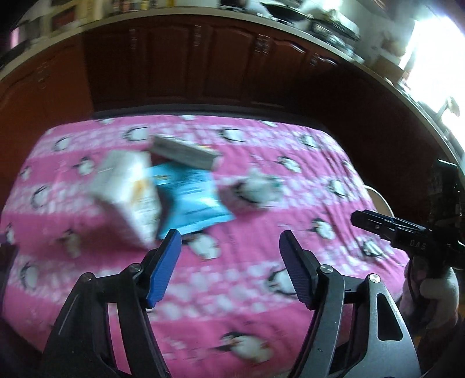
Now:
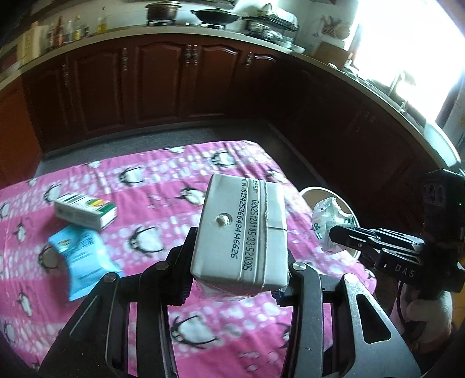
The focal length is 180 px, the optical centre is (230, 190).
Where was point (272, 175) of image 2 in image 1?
[346, 164]
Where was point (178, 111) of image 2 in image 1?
[241, 95]
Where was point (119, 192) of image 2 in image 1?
[221, 145]
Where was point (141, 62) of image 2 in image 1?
[213, 42]
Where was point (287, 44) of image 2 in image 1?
[349, 52]
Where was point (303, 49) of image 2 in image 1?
[362, 60]
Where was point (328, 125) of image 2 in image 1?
[379, 137]
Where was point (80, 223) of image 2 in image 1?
[185, 161]
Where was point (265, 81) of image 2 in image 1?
[325, 83]
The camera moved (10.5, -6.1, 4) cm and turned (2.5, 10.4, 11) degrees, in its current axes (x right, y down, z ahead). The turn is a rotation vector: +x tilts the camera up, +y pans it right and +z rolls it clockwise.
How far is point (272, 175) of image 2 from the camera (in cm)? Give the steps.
In image 1: (346, 164)
Lens distortion: too large to triangulate
Estimated depth ≈ 37.6 cm
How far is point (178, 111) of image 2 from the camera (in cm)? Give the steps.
In image 1: (241, 95)
Lens distortion: too large to triangulate
Estimated depth ≈ 116.4 cm
